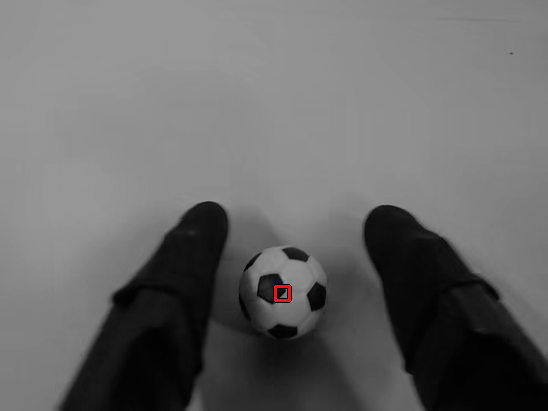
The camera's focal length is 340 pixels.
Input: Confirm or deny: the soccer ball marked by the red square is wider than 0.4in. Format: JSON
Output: {"estimate": true}
